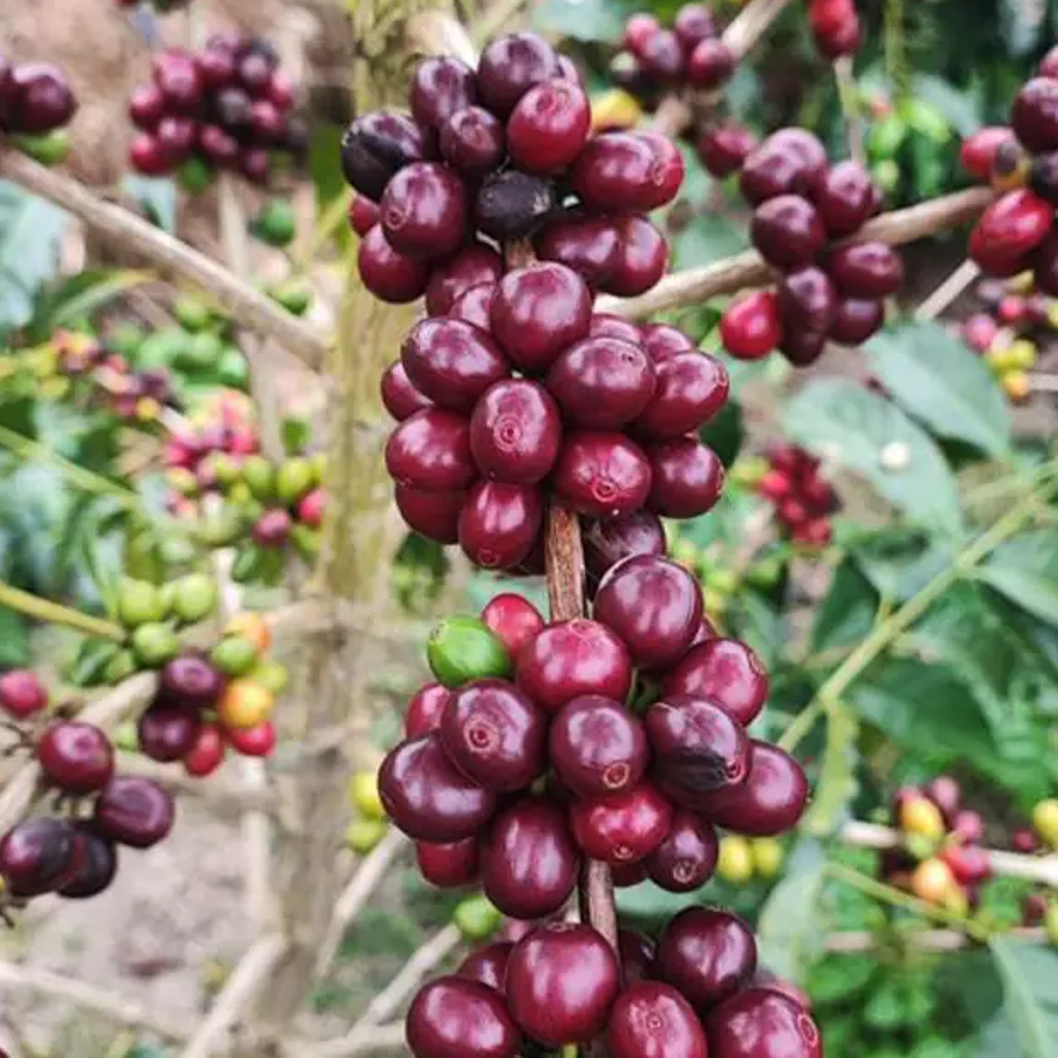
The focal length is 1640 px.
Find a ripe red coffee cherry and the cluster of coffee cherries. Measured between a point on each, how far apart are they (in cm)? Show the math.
Ripe red coffee cherry: at (562, 984), depth ≈ 19.0 cm
Cluster of coffee cherries: at (585, 745), depth ≈ 19.0 cm
Gap across the image ≈ 2.8 cm
Depth gap = 19.0 - 19.0 = 0.0 cm
Total distance = sqrt(gap across the image^2 + depth gap^2) = sqrt(2.8^2 + 0.0^2) = 2.8 cm
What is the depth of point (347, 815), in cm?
44.7
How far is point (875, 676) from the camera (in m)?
0.424
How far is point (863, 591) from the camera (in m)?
0.443
